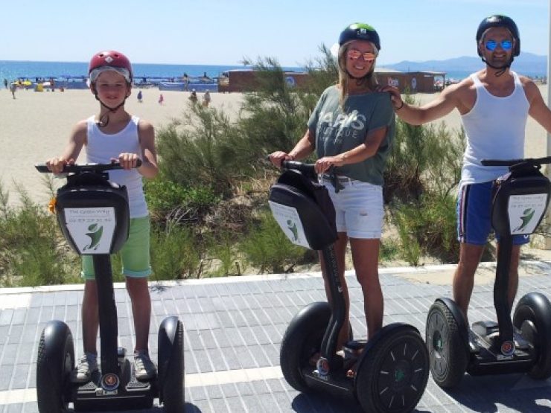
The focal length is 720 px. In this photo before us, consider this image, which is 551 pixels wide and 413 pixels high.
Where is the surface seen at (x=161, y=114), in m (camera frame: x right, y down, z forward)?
(-5.04, -4.07, 31.99)

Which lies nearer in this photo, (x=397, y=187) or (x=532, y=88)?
(x=532, y=88)

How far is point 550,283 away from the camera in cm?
606

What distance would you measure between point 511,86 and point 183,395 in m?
2.46

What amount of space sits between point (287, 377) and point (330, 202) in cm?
109

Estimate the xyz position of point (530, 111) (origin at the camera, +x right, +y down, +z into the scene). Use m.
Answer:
(1.47, -0.55, 4.13)

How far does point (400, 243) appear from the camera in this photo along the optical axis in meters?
7.92

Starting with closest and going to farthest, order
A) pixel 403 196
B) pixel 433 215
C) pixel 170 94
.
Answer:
pixel 433 215, pixel 403 196, pixel 170 94

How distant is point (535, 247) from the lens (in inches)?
296

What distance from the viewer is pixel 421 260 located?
7.38 m

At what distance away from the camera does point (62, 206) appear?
3347 mm

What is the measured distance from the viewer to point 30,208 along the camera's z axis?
846cm

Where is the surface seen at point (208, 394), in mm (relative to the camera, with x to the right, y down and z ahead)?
(-376, 1059, 4058)

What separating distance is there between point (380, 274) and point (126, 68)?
3385mm

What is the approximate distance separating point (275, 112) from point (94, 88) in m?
6.62

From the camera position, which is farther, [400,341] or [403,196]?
[403,196]

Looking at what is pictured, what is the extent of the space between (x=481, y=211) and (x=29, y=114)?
3010 cm

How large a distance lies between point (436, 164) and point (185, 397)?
6141 millimetres

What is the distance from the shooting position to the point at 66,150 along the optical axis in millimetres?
3641

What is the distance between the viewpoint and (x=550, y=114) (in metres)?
4.16

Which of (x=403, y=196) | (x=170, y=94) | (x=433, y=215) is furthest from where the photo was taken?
(x=170, y=94)

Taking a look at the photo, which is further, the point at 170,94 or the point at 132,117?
the point at 170,94

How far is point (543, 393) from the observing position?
403 centimetres
